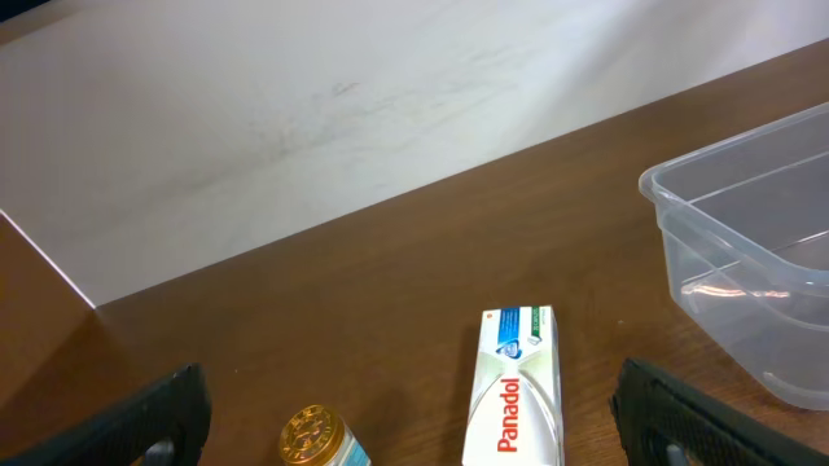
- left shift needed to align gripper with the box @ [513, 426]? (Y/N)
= N.
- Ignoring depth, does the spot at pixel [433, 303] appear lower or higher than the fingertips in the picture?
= Higher.
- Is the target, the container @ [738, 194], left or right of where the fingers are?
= right
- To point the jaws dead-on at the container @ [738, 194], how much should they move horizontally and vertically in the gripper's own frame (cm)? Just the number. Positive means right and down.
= 21.9, 2.7
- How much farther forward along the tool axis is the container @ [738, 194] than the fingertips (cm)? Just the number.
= 19.3
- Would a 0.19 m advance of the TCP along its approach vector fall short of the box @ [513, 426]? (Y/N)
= N.
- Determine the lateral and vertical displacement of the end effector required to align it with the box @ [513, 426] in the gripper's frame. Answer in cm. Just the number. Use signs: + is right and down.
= 5.6, 12.7
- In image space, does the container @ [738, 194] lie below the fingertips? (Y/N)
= N.
